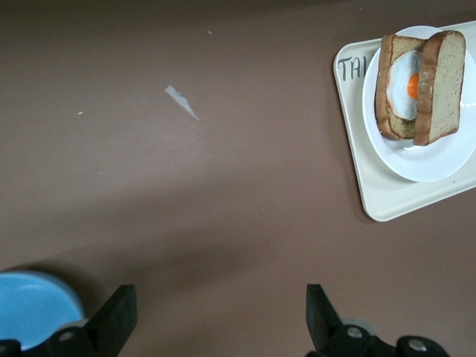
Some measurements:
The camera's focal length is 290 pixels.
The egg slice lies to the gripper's right.
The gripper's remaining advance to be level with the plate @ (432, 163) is 28.5cm.
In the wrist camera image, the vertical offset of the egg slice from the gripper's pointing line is 17.3cm up.
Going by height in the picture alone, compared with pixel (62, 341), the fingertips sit higher.
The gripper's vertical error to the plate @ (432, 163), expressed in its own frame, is 6.6cm up.
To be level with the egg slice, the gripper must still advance 23.8cm.
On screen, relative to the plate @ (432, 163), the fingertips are lower.
